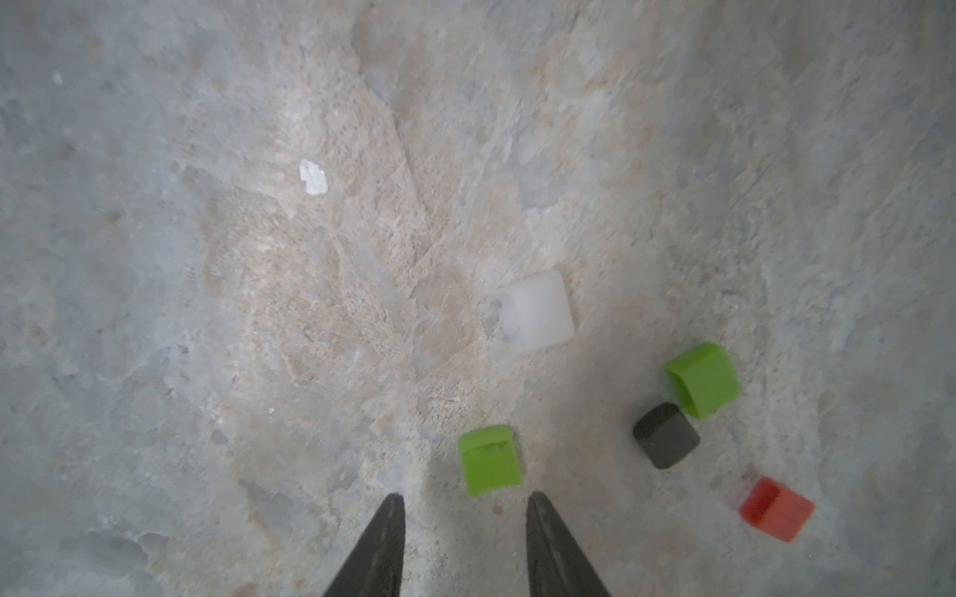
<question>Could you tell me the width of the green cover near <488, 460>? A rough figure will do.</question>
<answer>roughly 2 cm</answer>
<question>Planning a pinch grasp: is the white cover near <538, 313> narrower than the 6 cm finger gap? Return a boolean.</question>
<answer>true</answer>
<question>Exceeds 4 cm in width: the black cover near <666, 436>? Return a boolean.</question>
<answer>false</answer>
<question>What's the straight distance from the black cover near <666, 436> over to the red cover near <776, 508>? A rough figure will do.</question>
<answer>roughly 5 cm</answer>
